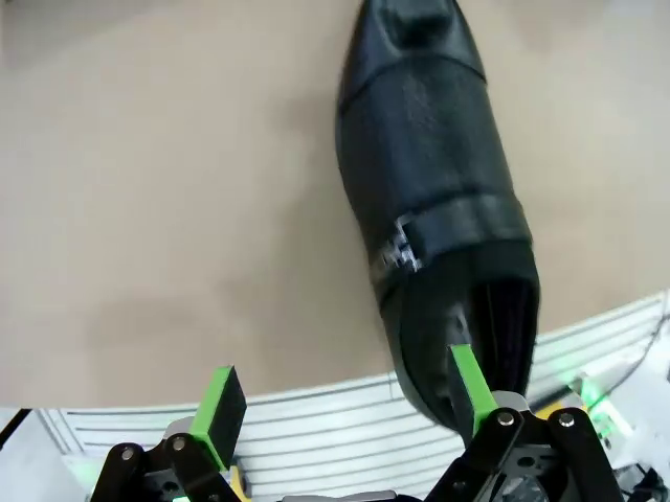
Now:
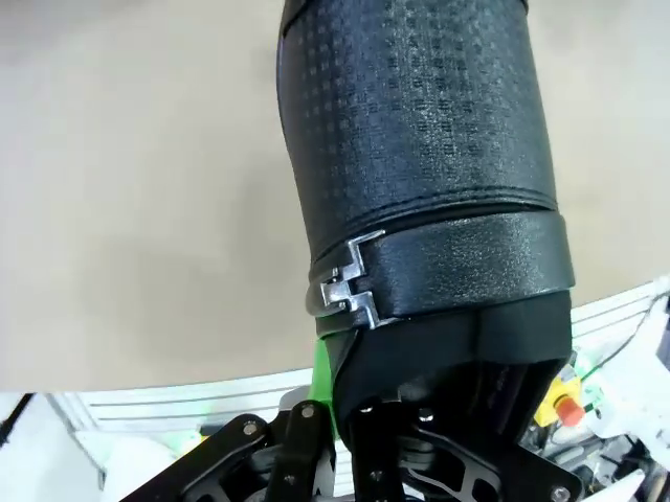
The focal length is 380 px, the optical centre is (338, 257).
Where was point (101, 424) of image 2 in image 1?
[86, 448]
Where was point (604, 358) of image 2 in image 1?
[612, 385]
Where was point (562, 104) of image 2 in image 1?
[545, 104]
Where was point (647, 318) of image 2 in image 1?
[655, 342]
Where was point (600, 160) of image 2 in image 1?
[591, 163]
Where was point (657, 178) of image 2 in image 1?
[655, 182]
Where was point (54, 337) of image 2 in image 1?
[33, 347]
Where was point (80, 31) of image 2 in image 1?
[65, 43]
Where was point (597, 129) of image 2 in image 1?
[585, 130]
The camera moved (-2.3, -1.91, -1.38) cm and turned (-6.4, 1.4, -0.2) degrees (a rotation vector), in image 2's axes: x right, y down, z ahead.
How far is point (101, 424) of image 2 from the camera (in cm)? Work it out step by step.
Match in image 1: (86, 448)
Lens distortion: too large to triangulate
Estimated depth ≈ 48.0 cm
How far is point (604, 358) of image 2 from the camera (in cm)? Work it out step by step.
Match in image 1: (612, 385)
Lens distortion: too large to triangulate
Estimated depth ≈ 51.4 cm
